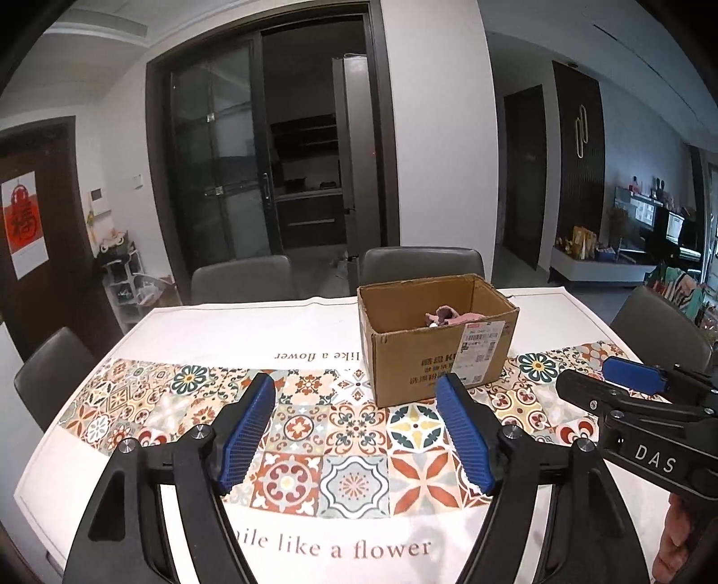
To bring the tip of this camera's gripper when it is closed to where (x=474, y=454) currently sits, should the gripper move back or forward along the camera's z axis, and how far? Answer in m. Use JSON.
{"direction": "back", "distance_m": 0.050}

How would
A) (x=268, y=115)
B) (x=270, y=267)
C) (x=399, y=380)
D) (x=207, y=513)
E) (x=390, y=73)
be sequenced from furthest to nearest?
(x=268, y=115) → (x=390, y=73) → (x=270, y=267) → (x=399, y=380) → (x=207, y=513)

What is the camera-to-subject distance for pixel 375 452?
0.350 metres

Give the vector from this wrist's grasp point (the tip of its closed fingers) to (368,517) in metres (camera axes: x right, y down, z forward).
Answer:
(0.016, 0.223, 0.132)

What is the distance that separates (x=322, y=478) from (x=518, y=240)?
3533 millimetres

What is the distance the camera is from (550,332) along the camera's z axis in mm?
542

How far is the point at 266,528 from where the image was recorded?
9.77 inches

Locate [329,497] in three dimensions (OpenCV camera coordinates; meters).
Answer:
(-0.034, 0.246, 0.293)

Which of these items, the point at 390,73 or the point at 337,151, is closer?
the point at 390,73

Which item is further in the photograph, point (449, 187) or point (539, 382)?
point (449, 187)

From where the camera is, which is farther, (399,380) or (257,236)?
(257,236)

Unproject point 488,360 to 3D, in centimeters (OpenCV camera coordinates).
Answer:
(21.4, 8.9, 40.4)

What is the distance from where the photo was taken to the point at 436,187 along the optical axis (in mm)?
1348

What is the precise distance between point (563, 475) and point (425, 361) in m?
0.321

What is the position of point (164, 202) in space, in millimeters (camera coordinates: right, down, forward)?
(-1286, -692, 1434)

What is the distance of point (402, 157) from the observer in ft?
4.213

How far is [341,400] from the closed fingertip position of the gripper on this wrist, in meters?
0.340

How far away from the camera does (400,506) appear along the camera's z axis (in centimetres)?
27.3

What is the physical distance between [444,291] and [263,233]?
1.439 metres

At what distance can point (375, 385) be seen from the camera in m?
0.394

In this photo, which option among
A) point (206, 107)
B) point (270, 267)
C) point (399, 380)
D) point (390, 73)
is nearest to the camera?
point (399, 380)

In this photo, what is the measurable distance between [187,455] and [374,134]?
63.92 inches

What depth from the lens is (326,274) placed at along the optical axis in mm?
2789

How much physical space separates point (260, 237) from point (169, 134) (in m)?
1.015

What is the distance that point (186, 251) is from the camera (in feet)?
5.547

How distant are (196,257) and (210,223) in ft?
0.958

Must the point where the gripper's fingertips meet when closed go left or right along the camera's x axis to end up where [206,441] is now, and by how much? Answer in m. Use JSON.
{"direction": "left", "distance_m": 0.049}
